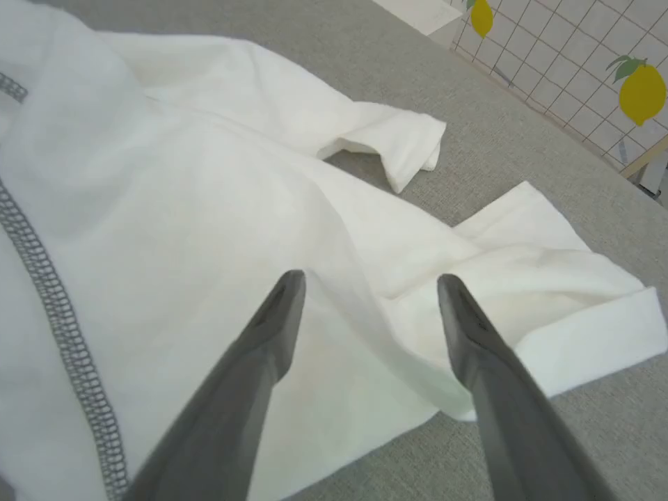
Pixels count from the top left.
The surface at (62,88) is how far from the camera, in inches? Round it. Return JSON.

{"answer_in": 5}

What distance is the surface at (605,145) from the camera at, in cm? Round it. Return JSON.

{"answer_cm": 64}

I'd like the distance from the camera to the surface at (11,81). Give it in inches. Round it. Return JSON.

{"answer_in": 6}

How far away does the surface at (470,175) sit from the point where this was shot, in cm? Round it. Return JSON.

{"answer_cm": 20}

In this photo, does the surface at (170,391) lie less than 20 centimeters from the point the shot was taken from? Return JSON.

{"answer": true}

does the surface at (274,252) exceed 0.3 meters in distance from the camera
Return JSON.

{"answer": false}

